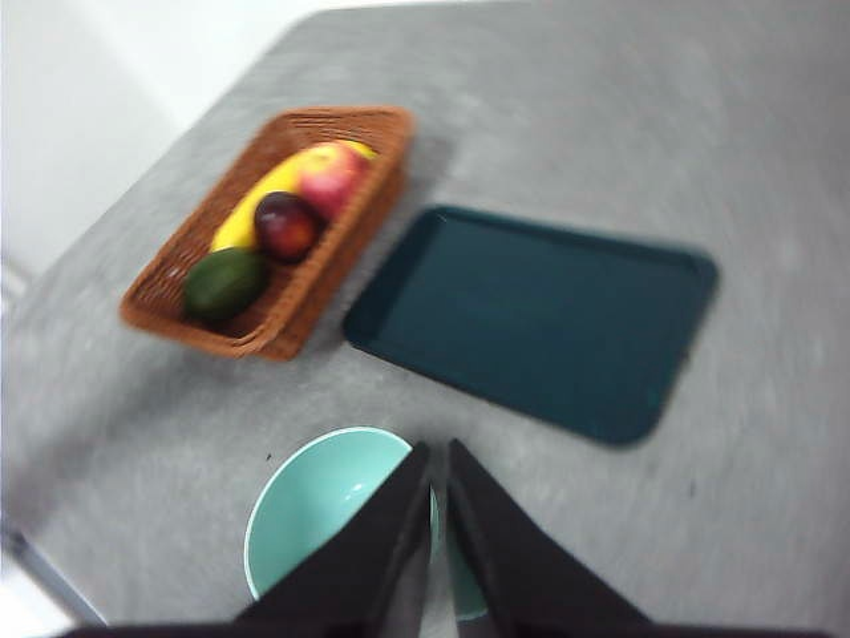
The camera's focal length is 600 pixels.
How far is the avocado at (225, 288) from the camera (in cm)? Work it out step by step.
Actual size ≈ 6.5 cm
Edges: (225, 249), (225, 320)
Size in the image = 320 - 249 = 71 px
Depth = focal length * actual size / size in the image = 600 * 6.5 / 71 = 54.9 cm
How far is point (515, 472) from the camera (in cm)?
38.8
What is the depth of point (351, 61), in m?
0.808
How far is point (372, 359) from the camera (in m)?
0.486
